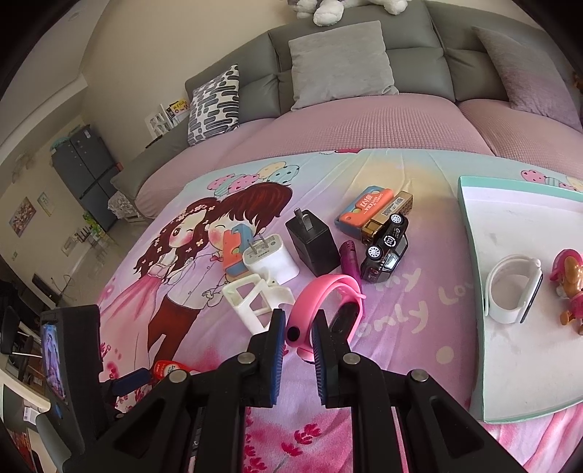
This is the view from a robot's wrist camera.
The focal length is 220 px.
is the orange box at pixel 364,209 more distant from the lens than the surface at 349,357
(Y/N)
Y.
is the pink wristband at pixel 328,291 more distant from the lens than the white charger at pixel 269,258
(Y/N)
N.
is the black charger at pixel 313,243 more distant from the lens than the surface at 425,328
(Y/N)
Y.
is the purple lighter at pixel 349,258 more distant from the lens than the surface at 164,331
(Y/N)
N.
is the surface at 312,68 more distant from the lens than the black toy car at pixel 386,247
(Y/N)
Y.
